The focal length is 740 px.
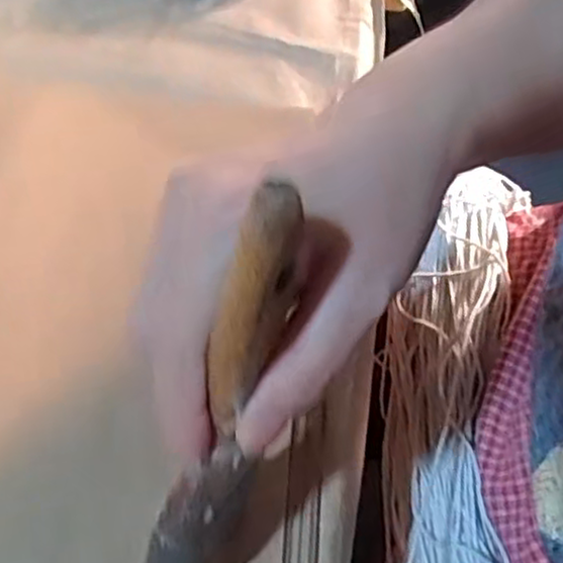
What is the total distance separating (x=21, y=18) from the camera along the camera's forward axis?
0.526 metres

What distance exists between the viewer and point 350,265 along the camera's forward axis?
0.203 meters

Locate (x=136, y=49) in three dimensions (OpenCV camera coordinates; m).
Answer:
(-0.100, -0.164, 0.504)

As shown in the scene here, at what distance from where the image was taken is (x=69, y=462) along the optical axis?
30.5 cm

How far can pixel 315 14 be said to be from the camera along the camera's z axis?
0.510 meters

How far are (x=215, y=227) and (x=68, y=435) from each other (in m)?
0.154

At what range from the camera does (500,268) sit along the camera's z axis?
450 millimetres

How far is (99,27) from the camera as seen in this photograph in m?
0.522

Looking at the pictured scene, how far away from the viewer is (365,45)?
0.485 meters

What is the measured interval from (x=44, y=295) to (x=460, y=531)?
253mm

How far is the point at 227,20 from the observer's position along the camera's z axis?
0.511 m

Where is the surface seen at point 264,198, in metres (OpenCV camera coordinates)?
(-0.004, -0.020, 0.167)

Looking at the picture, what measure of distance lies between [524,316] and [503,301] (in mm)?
29

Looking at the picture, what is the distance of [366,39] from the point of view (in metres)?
0.489

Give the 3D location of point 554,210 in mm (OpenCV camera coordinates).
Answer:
(186, -50, 491)
